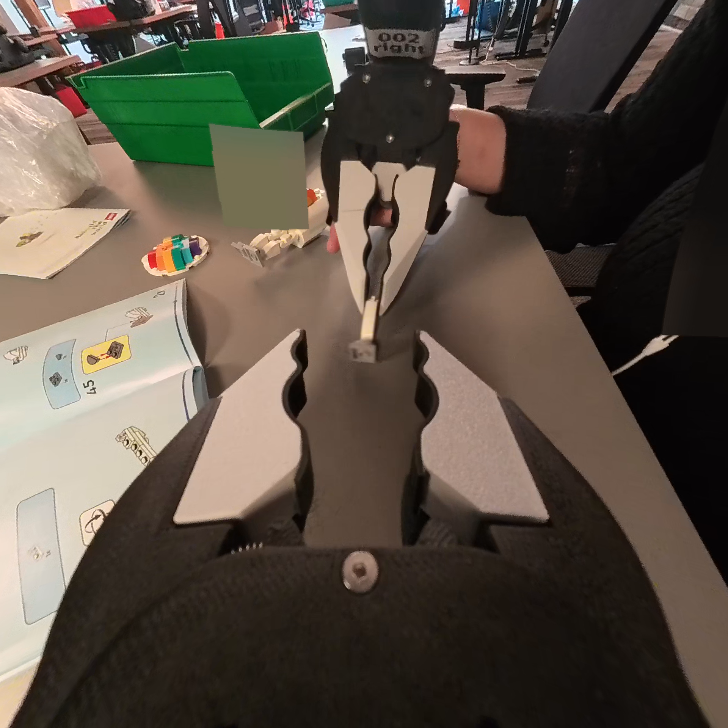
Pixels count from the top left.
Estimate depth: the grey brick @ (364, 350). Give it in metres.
Roughly 0.200 metres from the viewpoint.
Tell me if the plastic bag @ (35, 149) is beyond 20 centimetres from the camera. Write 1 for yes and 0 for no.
1
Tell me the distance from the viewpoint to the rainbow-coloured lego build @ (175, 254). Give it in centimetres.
Maybe 29.2 centimetres.
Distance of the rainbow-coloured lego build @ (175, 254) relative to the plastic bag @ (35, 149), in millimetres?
Around 242 millimetres.
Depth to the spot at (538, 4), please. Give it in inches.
The spot at (538, 4) sits about 138.7 inches away.
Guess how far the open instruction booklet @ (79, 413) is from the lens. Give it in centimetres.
I'd say 19.9 centimetres.
